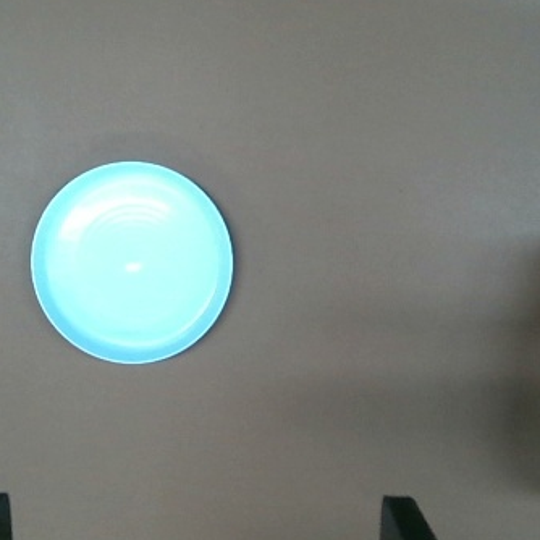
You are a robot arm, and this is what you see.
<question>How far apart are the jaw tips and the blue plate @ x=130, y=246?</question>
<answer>44.4 centimetres</answer>
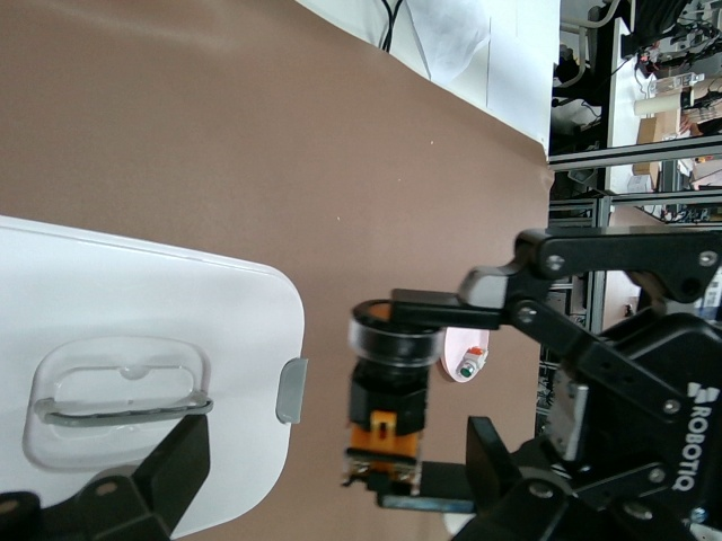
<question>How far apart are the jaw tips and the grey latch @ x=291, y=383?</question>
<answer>27.4 centimetres</answer>
